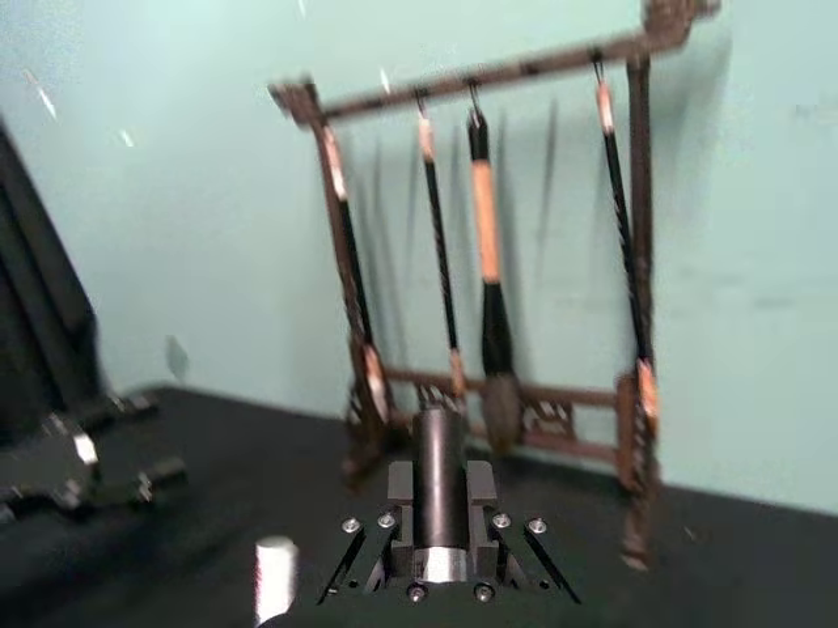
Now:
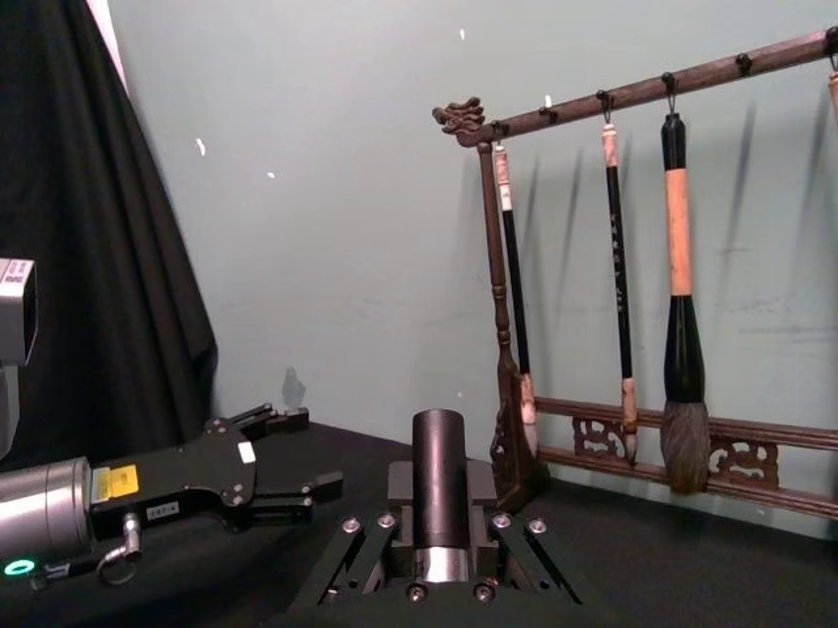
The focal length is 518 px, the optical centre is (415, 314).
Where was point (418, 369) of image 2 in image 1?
[291, 338]
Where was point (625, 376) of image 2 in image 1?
[452, 348]
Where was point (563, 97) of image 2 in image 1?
[399, 79]
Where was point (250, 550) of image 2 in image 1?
[122, 527]
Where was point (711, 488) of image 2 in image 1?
[525, 444]
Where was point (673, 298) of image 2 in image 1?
[484, 283]
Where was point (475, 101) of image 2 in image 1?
[310, 86]
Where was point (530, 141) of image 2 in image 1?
[372, 122]
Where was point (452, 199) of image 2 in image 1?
[307, 174]
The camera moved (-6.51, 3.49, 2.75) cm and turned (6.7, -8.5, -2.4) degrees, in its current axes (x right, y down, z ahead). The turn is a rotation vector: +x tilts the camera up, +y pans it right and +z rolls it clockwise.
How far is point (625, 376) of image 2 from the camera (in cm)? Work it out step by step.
Match in image 1: (452, 348)
Lens distortion: small
With the camera's turn undone = (452, 348) rotated by (-6.7, 8.5, 2.4) degrees = (529, 414)
Disparity in x = 529 - 625 = -96 px
Pixels from centre = 529 - 415 = 114 px
Depth = (focal length · move right - pixels from centre · move ahead) / disparity = (518 · (-6.51) - 114 · 2.75) / (-96) = (-3372.18 - 313.5) / (-96) = -3685.68 / (-96) = 38.4 cm
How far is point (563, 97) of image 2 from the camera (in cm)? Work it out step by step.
Match in image 1: (399, 79)
Lens distortion: small
With the camera's turn undone = (399, 79) rotated by (-6.7, 8.5, 2.4) degrees = (483, 148)
Disparity in x = 483 - 563 = -80 px
Pixels from centre = 483 - 415 = 68 px
Depth = (focal length · move right - pixels from centre · move ahead) / disparity = (518 · (-6.51) - 68 · 2.75) / (-80) = (-3372.18 - 187) / (-80) = -3559.18 / (-80) = 44.5 cm
